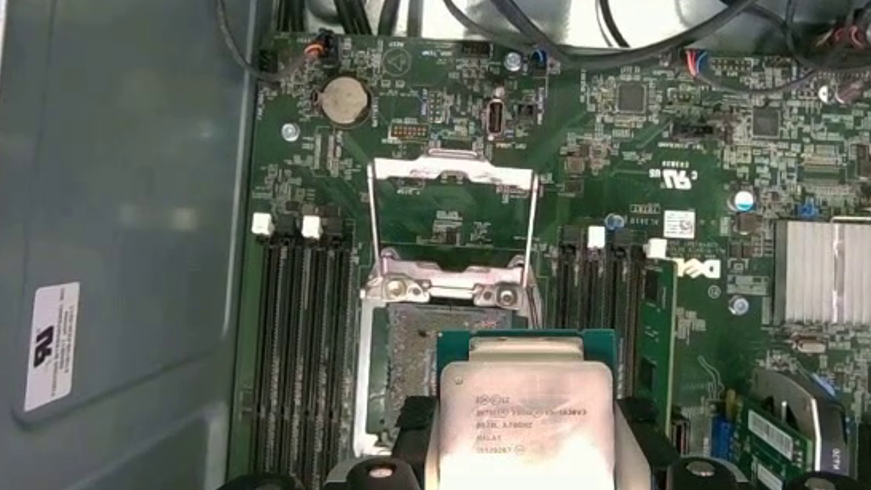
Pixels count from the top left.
(1) The chip located at (630, 101) and the white printed sticker located at (56, 304): which of them is farther from the lens?
A: the white printed sticker B: the chip
Solution: B
(2) I need the actual distance from the chip located at (630, 101) to the white printed sticker located at (56, 304), not the on-screen one.
A: 89.4cm B: 21.5cm C: 182.4cm D: 43.8cm
Solution: B
(3) Determine the length of the white printed sticker located at (56, 304).
A: 3.0cm B: 6.5cm
Solution: A
